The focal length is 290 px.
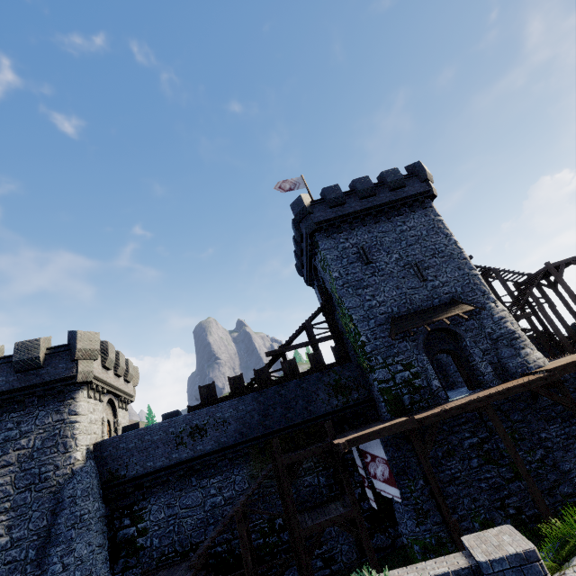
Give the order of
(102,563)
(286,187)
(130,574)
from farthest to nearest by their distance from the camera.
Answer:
1. (286,187)
2. (130,574)
3. (102,563)

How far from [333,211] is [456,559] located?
20446 millimetres

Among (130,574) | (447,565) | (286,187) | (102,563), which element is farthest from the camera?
(286,187)

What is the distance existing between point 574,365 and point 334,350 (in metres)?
13.2

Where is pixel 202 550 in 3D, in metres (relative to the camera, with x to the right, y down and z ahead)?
(-4.02, 12.41, 13.62)

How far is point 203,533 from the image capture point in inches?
648

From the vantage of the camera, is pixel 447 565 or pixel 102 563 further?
pixel 102 563

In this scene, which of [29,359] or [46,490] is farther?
[29,359]

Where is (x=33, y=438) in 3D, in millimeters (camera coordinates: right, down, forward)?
(-14263, 8457, 16156)

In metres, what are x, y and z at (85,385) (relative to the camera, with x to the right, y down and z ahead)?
(-12.82, 6.17, 18.19)

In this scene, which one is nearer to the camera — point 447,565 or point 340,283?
point 447,565

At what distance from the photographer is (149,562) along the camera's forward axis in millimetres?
15852

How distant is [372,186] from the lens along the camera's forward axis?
22.7 m

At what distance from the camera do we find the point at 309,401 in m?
19.1

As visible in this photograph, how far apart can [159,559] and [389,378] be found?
16.4m

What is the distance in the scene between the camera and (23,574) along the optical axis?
13.7 m

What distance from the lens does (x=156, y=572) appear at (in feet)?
47.3

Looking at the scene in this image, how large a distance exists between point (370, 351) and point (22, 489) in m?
20.6

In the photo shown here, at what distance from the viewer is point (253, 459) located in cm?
1806

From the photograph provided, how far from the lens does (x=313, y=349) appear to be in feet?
77.2

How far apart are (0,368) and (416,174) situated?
103ft

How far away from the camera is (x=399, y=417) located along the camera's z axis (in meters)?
16.2

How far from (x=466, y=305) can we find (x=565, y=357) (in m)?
6.76
